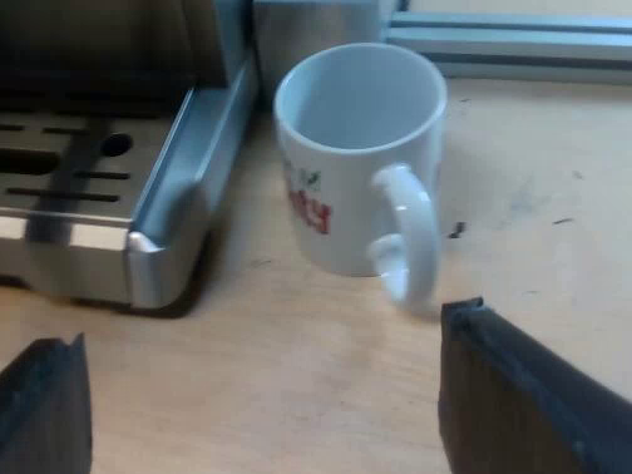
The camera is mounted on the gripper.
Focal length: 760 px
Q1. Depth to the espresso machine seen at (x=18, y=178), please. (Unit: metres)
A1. 0.419 m

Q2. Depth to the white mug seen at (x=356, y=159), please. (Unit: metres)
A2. 0.346 m

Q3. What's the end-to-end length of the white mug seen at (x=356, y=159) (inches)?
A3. 4.8 in

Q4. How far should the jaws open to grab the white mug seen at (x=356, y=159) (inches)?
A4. 3.0 in

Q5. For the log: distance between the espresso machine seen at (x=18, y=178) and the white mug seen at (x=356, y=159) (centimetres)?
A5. 18.9 cm

